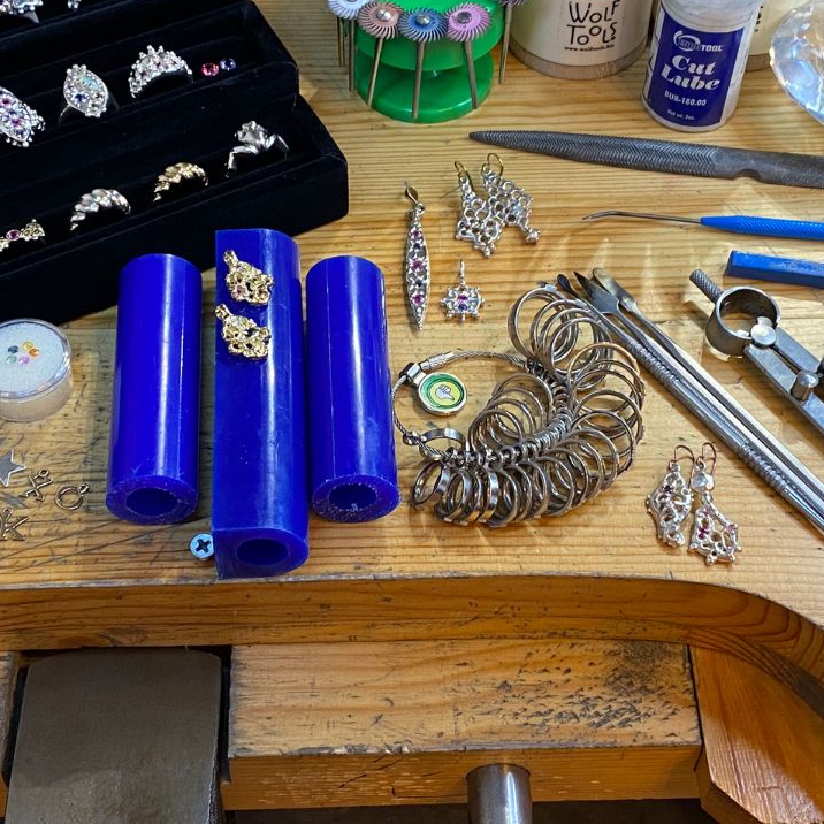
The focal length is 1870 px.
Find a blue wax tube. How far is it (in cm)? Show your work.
Pixel: (259, 414)
Edge pixels: (259, 228), (259, 572)
Size in the image = 572 - 228 = 344 px
True size: about 9.9 cm
Distance = focal length * true size / size in the image = 1870 * 9.9 / 344 = 53.8 cm
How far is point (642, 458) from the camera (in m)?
0.568
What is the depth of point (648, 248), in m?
0.619
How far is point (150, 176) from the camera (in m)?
0.607
